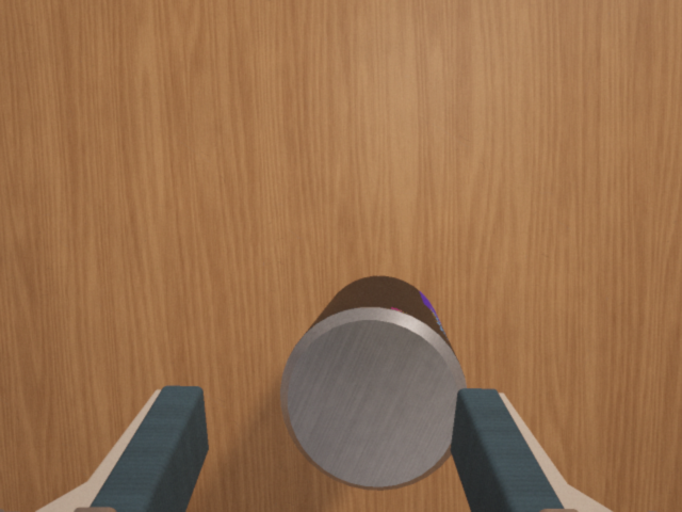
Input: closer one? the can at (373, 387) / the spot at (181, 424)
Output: The spot at (181, 424)
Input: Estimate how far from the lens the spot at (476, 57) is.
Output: 0.256 m
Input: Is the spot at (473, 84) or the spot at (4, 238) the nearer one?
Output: The spot at (473, 84)
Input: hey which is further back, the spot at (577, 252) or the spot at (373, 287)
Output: The spot at (577, 252)
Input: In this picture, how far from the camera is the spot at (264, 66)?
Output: 0.271 m
